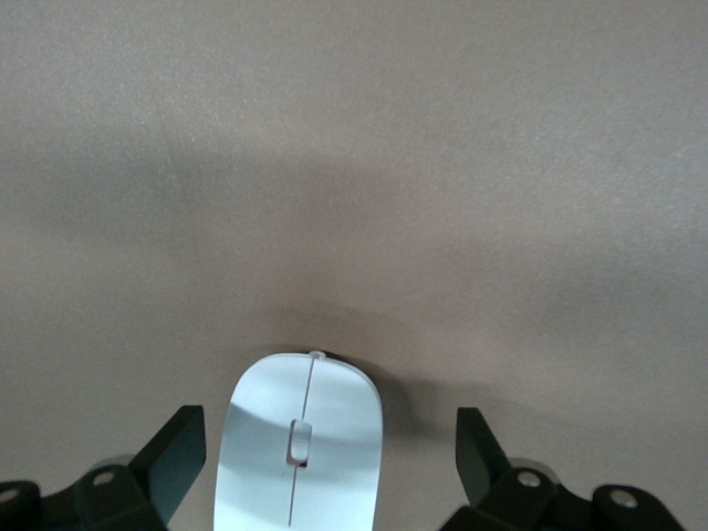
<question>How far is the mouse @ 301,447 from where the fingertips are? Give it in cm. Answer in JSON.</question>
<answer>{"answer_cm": 2.4}</answer>
